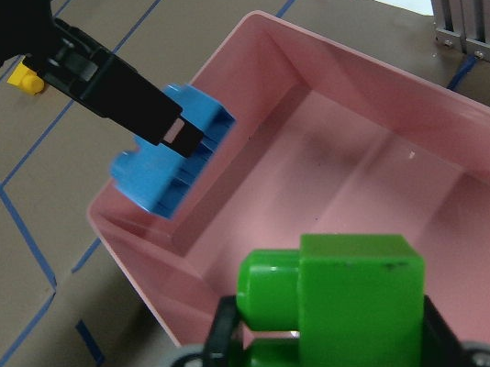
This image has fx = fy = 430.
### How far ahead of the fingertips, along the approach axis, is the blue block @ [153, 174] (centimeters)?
15.0

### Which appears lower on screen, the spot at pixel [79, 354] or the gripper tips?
the spot at pixel [79, 354]

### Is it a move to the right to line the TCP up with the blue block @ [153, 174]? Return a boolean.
false

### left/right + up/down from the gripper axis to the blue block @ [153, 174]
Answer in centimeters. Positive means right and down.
-11.2, -3.3

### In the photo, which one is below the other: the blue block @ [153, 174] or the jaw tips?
the jaw tips

